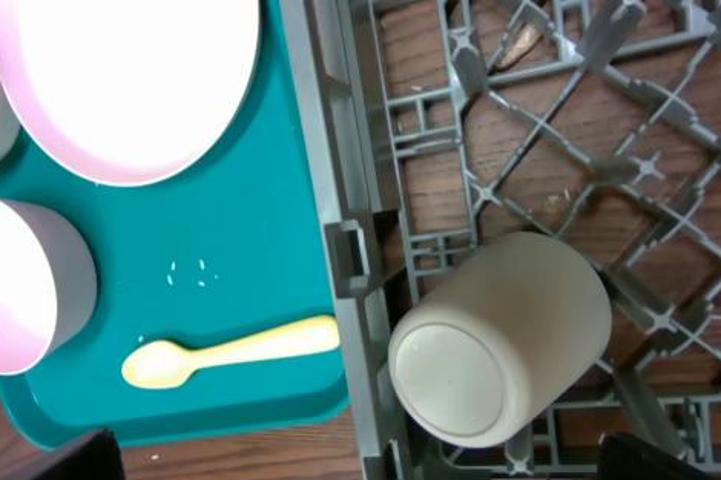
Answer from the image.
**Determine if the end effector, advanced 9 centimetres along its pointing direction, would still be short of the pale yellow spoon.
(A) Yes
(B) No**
(A) Yes

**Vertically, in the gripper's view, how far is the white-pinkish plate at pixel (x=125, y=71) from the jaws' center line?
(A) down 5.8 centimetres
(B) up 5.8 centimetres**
(B) up 5.8 centimetres

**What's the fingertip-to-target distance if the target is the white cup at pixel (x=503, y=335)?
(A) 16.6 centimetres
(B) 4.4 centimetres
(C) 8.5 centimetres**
(C) 8.5 centimetres

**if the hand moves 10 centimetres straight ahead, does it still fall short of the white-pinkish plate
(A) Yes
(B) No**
(A) Yes

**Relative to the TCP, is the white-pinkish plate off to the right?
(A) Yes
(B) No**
(B) No

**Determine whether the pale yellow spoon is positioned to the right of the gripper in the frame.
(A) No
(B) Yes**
(A) No

